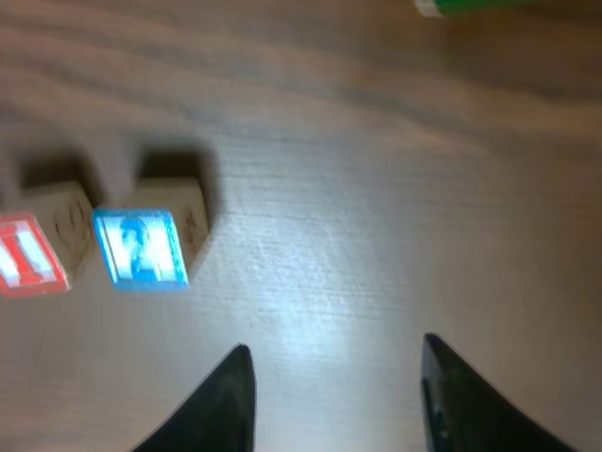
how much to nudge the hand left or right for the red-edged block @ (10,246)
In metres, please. left by 0.116 m
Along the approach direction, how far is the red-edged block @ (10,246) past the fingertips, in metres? 0.059 m
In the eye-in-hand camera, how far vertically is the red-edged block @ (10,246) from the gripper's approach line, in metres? up by 0.002 m
